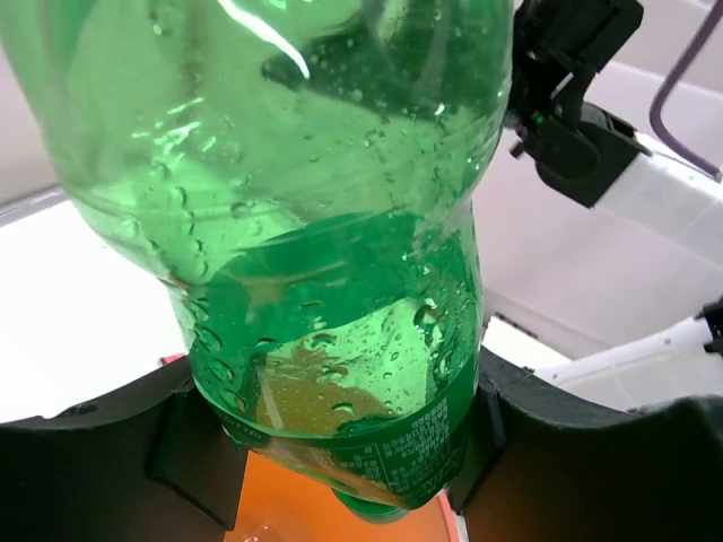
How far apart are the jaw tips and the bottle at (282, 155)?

Distance is 9.3 cm.

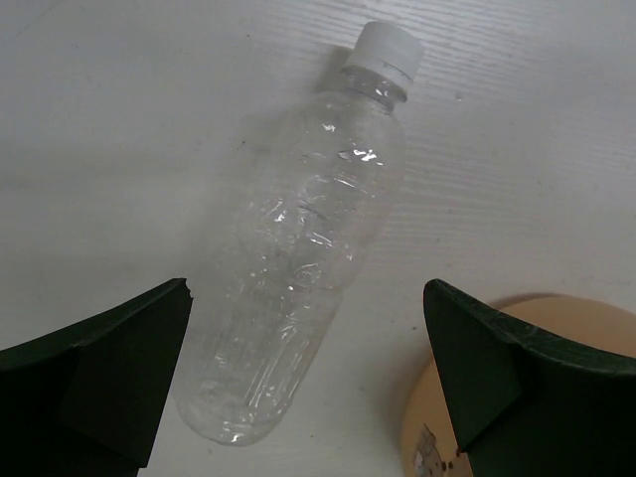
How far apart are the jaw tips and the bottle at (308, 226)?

Distance is 7.5 cm.

